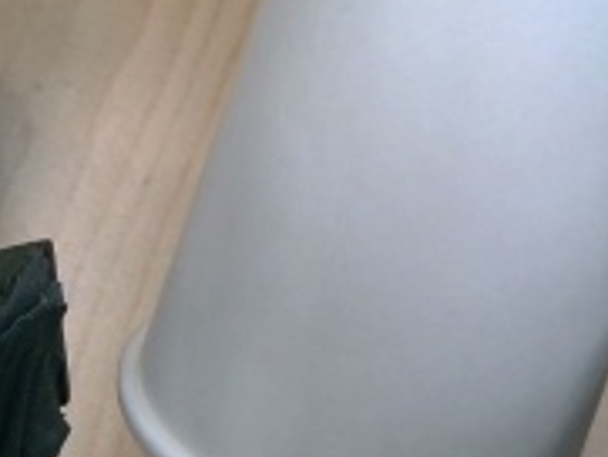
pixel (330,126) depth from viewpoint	7.6 centimetres
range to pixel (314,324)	7.7 centimetres
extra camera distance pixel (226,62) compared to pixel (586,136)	14.4 centimetres
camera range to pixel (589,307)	7.8 centimetres
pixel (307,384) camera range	7.8 centimetres
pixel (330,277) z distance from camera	7.5 centimetres
